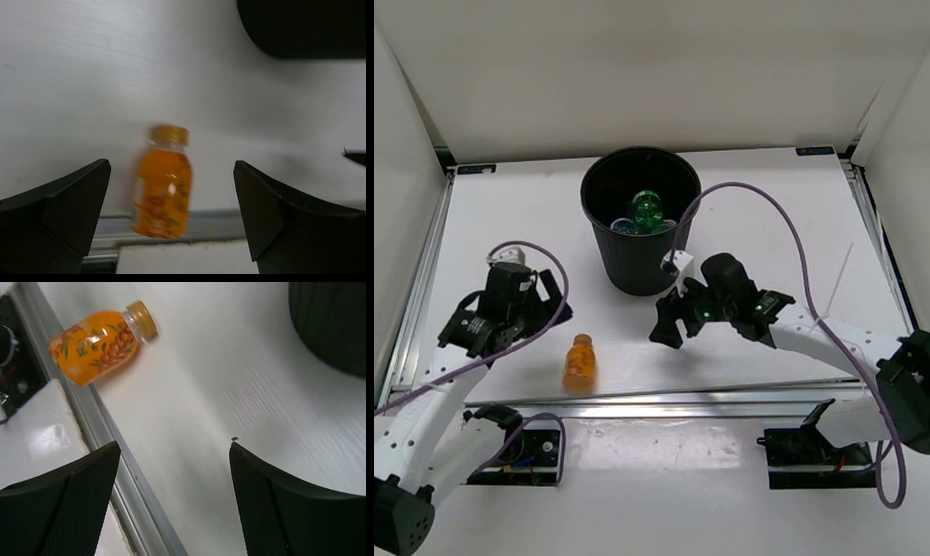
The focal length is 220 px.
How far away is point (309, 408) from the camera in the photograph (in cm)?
21.6

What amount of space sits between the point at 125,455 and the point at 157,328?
167 millimetres

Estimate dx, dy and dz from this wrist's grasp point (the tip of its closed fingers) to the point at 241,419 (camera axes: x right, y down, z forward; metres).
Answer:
(0.068, -0.021, 0.088)

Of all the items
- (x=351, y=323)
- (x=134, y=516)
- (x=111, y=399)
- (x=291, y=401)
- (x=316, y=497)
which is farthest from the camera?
(x=111, y=399)

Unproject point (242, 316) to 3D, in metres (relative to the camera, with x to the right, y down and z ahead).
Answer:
(0.065, -0.117, 0.245)

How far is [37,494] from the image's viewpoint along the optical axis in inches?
2.66

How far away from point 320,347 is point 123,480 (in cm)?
25.8

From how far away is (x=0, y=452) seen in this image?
365mm

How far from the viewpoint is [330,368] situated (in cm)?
21.1

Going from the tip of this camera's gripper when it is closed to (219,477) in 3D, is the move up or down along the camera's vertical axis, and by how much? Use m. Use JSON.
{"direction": "down", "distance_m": 0.042}

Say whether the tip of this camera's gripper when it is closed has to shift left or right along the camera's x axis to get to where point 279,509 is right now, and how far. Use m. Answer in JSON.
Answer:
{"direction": "right", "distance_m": 0.038}

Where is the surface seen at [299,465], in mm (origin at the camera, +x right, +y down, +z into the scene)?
(113, 42, 216)

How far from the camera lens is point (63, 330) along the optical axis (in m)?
0.340

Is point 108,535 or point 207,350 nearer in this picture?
point 207,350

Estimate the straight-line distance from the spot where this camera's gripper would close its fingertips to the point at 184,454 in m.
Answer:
0.111

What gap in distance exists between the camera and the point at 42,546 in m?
0.071

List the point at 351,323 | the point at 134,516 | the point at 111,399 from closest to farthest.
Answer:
the point at 351,323, the point at 134,516, the point at 111,399

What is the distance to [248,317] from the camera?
0.242 metres

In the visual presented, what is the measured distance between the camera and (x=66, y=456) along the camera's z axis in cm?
31.4

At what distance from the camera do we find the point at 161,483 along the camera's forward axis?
0.266m

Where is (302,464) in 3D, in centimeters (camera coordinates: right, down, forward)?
(11.6, 4.1, 21.5)

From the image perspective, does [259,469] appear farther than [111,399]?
No

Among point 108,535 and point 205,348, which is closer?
point 205,348

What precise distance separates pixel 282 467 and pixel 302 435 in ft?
0.121

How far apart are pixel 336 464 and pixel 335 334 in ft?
0.384

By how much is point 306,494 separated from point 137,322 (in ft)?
0.824

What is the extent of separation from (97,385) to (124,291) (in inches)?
5.21
